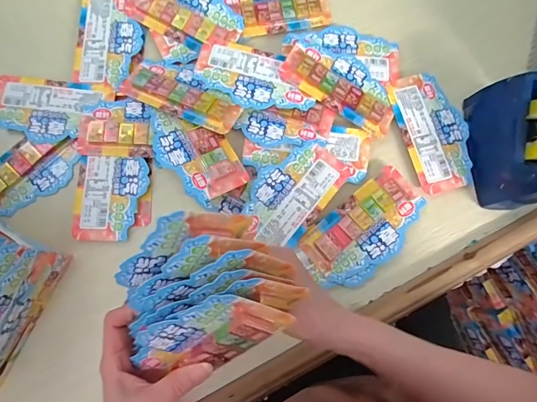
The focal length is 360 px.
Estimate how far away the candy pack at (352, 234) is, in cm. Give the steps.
Edges: (312, 274), (417, 190)
True size ≈ 15.1 cm
Size in the image = sqrt((417 - 312)^2 + (274 - 190)^2) = 134 px
Distance from the camera = focal length * true size / size in the image = 360 * 15.1 / 134 = 40.6 cm
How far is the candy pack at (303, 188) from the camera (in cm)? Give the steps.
Edges: (254, 238), (337, 158)
True size ≈ 13.1 cm
Size in the image = sqrt((337 - 254)^2 + (238 - 158)^2) = 115 px
Distance from the camera = focal length * true size / size in the image = 360 * 13.1 / 115 = 41.0 cm
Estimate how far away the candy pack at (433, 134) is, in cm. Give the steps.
Edges: (413, 74), (456, 188)
True size ≈ 14.6 cm
Size in the image = sqrt((456 - 413)^2 + (188 - 74)^2) = 122 px
Distance from the camera = focal length * true size / size in the image = 360 * 14.6 / 122 = 43.1 cm
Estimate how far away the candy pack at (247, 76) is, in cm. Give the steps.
Edges: (198, 56), (313, 105)
True size ≈ 15.0 cm
Size in the image = sqrt((313 - 198)^2 + (105 - 56)^2) = 125 px
Distance from the camera = focal length * true size / size in the image = 360 * 15.0 / 125 = 43.2 cm
